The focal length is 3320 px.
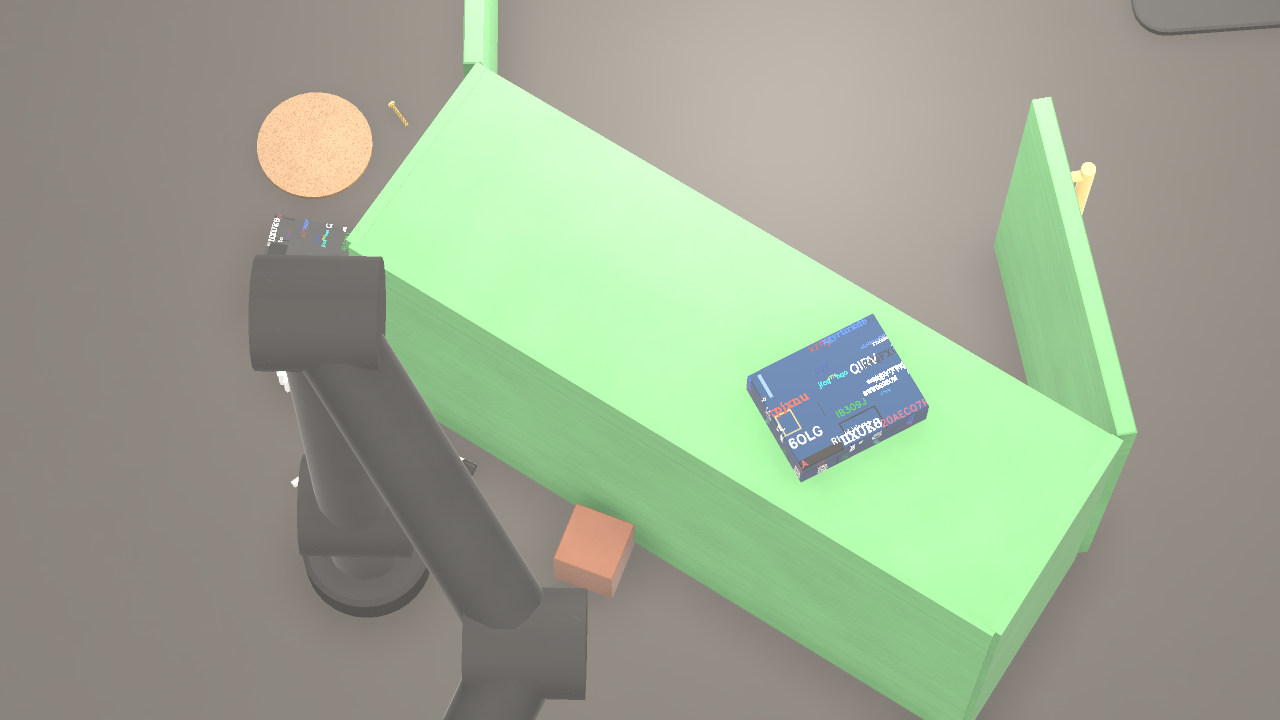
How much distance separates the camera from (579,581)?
2476 mm

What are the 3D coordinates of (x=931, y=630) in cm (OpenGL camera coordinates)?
(19.9, -18.5, -226.5)

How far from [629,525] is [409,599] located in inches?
6.86

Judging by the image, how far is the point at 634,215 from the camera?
7.582ft

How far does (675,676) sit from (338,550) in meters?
0.28

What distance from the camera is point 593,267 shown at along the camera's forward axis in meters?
2.30

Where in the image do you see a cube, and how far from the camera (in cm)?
[594, 550], 245.0 cm

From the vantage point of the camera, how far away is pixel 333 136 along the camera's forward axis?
103.11 inches

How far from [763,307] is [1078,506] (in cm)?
25.5

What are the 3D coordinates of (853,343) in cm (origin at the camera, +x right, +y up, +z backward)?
(14.5, 1.1, -224.9)

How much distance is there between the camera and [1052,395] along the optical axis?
245.7 cm

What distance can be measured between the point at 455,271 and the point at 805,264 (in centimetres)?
24.2

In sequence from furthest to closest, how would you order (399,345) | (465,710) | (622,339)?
(399,345)
(622,339)
(465,710)

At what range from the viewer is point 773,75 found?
2.65 meters

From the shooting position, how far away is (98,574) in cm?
249.1

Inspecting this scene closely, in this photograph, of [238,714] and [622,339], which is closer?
[622,339]

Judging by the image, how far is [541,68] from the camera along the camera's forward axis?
104.18 inches

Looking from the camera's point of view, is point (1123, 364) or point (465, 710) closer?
point (465, 710)
